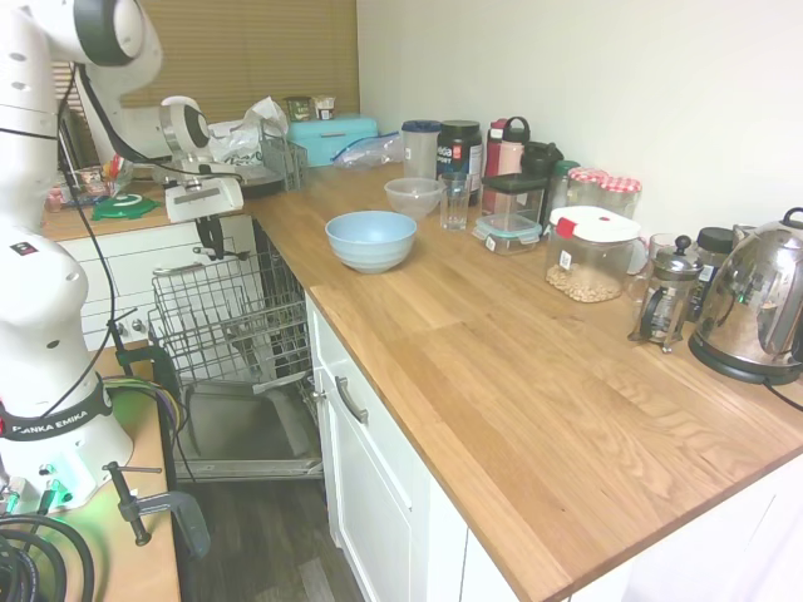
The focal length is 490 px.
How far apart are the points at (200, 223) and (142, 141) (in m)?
0.216
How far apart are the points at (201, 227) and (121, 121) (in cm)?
27.5
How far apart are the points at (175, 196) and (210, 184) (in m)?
0.117
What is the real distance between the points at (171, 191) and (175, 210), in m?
0.043
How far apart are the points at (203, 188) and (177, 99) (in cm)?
18.8
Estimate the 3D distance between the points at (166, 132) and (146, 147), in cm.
5.2
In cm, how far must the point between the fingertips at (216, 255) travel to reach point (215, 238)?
4.1
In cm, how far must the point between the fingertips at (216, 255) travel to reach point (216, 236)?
4.6
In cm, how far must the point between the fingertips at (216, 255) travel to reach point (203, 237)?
4.8
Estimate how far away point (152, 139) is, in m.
0.960
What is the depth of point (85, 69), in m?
0.787
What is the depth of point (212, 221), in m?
1.102
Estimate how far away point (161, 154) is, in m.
0.993
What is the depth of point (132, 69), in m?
0.760
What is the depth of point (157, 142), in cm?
96.5
